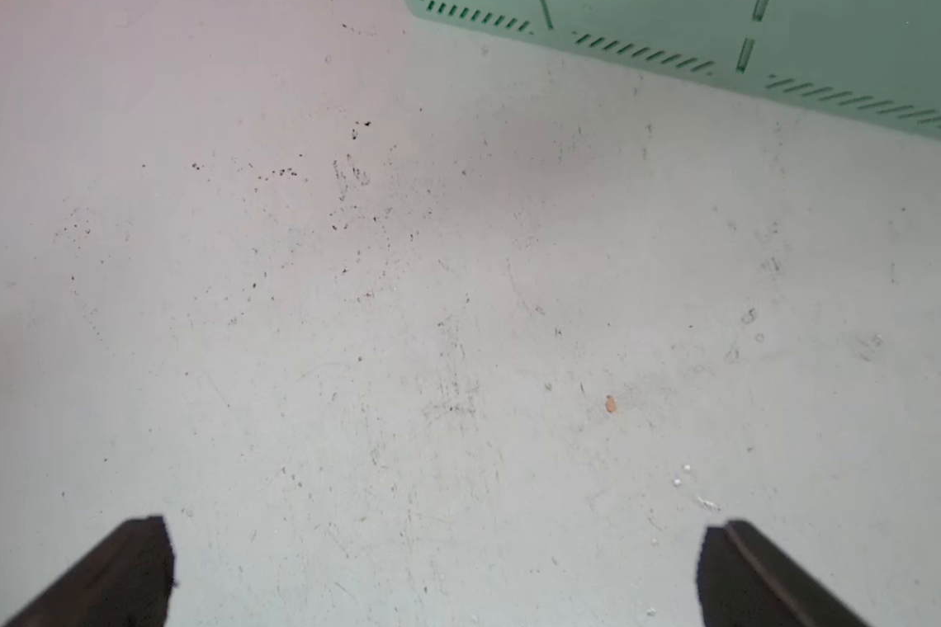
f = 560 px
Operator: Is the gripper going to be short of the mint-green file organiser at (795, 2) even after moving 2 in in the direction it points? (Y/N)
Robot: Y
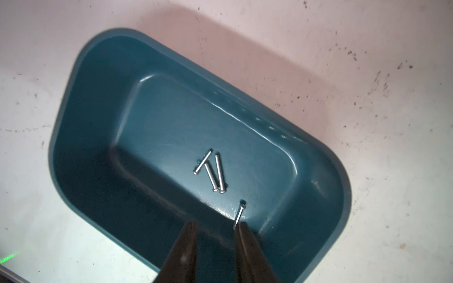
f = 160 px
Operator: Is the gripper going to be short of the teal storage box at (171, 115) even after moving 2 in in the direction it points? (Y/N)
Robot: Y
